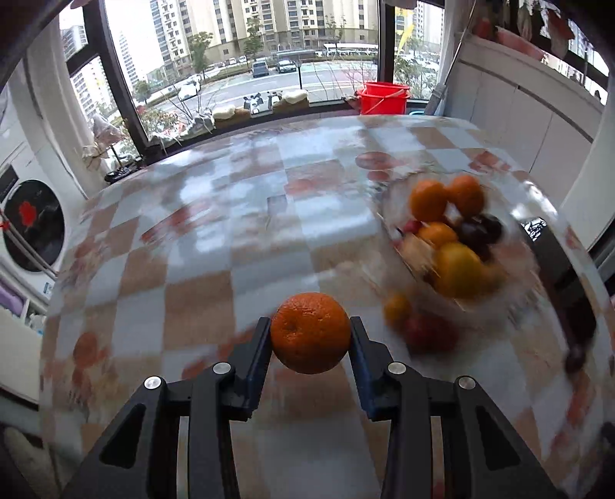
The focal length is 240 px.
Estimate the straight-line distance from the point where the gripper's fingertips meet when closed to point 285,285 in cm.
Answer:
5.6

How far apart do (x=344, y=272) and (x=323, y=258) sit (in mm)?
22

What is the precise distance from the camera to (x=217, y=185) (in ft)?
0.856

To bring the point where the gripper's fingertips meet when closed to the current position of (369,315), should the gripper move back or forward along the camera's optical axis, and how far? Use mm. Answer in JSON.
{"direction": "forward", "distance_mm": 31}

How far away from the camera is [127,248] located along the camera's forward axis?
0.722ft

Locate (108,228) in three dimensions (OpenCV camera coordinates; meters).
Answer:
(-0.289, -0.049, 0.247)

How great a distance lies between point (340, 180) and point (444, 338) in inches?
7.39

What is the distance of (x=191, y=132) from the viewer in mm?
1210

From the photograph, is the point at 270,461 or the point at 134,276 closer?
the point at 270,461

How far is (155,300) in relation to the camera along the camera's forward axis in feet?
0.588

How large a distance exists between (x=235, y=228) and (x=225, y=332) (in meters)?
0.102

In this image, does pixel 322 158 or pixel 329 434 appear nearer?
pixel 329 434

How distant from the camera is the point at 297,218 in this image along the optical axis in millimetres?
218

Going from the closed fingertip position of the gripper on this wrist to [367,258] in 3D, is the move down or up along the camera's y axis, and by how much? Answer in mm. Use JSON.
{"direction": "up", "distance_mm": 39}

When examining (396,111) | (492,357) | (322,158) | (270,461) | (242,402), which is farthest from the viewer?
(396,111)

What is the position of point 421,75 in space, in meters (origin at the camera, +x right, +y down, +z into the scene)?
(0.868, -1.462, 1.260)

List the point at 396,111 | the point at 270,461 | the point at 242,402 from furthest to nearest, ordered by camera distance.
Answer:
the point at 396,111 → the point at 270,461 → the point at 242,402

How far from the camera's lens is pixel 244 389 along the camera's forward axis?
0.070m

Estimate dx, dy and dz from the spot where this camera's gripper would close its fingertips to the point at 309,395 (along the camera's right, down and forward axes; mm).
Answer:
(0, 49, 3)

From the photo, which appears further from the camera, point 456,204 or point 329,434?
point 456,204

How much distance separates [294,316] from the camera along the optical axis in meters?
0.099

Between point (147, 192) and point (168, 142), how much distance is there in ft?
4.291

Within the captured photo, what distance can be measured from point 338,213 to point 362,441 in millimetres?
188

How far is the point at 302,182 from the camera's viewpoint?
0.819 feet

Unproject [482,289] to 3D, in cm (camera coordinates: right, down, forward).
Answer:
(10.5, 1.6, 11.6)

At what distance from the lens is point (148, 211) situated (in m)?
0.253

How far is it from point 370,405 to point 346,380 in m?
0.077
